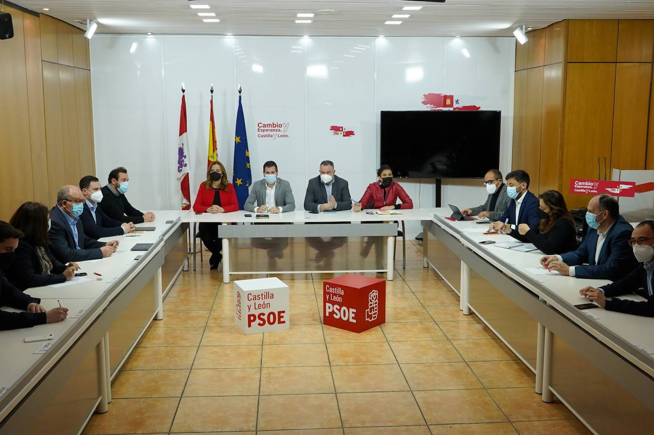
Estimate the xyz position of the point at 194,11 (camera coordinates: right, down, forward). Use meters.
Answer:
(-1.46, -2.27, 6.69)

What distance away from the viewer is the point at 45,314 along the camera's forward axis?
9.92 ft

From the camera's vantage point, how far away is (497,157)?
27.9 ft

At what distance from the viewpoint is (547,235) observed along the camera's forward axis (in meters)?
4.79

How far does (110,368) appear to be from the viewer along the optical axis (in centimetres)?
386

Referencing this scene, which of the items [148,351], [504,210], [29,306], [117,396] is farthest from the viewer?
[504,210]

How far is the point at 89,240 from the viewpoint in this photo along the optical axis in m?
4.95

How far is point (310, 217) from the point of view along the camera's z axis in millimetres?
6738

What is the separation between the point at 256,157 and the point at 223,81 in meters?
1.15

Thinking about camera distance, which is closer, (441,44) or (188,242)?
(188,242)

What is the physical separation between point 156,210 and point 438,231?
3.48m

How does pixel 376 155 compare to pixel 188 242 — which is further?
pixel 376 155

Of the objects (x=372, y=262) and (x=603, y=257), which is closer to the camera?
(x=603, y=257)

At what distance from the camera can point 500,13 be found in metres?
6.80

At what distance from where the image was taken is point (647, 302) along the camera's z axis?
3092 millimetres

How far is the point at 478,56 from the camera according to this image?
8656 mm

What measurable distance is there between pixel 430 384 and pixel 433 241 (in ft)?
10.1

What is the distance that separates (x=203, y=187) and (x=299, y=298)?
1.98 meters

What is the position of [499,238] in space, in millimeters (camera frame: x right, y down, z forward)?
(1502, 186, 5270)

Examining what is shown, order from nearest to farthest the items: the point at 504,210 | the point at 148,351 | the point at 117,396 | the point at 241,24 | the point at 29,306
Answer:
the point at 29,306 < the point at 117,396 < the point at 148,351 < the point at 504,210 < the point at 241,24

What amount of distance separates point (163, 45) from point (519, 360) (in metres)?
6.37

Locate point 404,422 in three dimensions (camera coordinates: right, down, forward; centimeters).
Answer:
(45, 118, 350)

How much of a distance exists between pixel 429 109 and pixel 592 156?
2374 mm
